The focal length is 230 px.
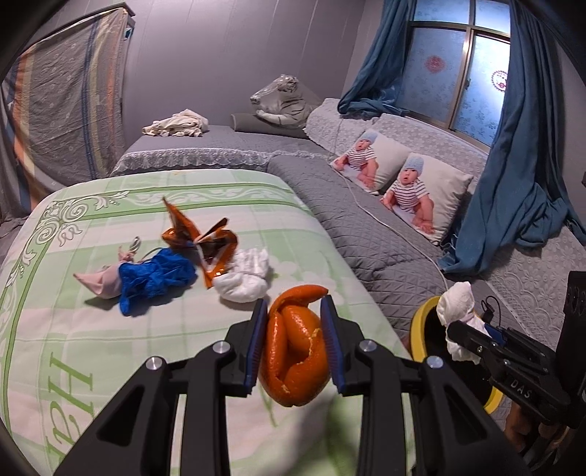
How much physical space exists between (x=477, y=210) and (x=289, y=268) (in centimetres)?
90.7

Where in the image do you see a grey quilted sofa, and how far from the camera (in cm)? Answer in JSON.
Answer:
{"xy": [366, 227], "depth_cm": 77.3}

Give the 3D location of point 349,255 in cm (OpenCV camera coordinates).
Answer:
(18.0, 2.0, 70.2)

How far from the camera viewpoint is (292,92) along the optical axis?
169.7 cm

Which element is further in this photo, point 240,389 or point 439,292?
point 439,292

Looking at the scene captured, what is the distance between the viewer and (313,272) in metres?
0.338

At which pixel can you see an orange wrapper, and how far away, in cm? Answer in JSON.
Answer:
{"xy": [201, 238], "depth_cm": 29.3}

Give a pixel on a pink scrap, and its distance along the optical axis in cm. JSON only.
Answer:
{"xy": [103, 279], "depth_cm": 20.7}

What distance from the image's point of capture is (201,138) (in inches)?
53.16

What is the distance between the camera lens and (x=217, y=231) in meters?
0.283

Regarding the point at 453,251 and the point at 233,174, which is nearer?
the point at 233,174

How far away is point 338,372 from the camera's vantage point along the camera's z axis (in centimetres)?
6.9

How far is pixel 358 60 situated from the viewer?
172.1 centimetres

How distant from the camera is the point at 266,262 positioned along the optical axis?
0.300 metres

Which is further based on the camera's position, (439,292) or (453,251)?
(453,251)

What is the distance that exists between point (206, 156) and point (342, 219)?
879 millimetres

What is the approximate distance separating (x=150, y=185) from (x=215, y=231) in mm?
302

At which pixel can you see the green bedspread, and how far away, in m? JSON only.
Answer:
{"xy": [109, 329], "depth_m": 0.188}

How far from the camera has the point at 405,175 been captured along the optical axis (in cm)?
98.8

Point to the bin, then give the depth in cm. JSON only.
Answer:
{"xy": [421, 318], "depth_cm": 32.3}

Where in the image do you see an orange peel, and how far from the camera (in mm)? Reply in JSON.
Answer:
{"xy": [295, 351], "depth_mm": 107}

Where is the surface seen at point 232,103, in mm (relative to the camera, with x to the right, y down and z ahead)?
(-585, -1398, 1778)

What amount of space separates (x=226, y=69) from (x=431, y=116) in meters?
1.854
